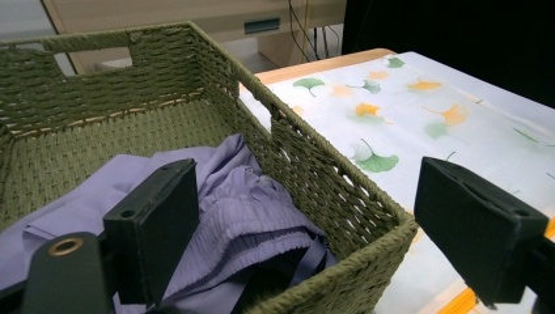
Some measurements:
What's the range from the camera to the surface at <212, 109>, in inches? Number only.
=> 16.6
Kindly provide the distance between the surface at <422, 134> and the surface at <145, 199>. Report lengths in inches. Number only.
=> 16.0
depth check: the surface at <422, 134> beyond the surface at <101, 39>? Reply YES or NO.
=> YES
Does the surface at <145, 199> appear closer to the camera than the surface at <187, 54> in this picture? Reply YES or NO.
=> YES
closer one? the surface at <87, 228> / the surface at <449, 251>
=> surface at <449, 251>
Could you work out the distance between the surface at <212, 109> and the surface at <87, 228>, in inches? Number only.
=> 10.4
